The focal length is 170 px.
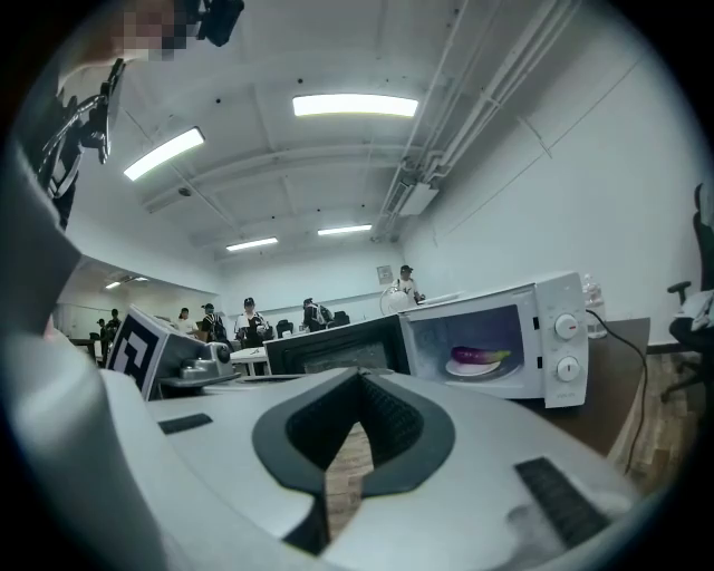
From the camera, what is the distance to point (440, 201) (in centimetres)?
292.4

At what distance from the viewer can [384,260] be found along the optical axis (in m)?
4.88

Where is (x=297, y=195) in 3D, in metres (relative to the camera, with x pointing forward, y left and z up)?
(3.077, 1.221, 1.735)

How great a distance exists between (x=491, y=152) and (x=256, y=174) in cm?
346.2

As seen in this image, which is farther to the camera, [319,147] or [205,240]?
[205,240]

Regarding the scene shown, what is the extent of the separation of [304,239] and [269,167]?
94.83 inches

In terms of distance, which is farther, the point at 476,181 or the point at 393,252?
the point at 393,252

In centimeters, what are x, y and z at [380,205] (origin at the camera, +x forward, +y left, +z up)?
(378.2, -54.1, 180.6)

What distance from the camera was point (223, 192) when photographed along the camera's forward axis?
2.45 meters

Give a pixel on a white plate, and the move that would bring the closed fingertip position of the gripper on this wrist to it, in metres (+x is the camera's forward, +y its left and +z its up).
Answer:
(473,368), offset (0.252, -0.305, -0.171)

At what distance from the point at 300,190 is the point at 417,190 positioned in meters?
2.19

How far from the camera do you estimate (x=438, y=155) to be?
2.03 metres

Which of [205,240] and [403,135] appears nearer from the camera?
[403,135]

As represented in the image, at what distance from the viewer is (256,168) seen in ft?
7.19

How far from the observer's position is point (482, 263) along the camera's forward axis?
230.8cm

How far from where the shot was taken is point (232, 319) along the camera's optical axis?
4.09 meters

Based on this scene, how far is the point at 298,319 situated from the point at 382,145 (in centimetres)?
427.7

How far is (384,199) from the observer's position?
357.3 cm
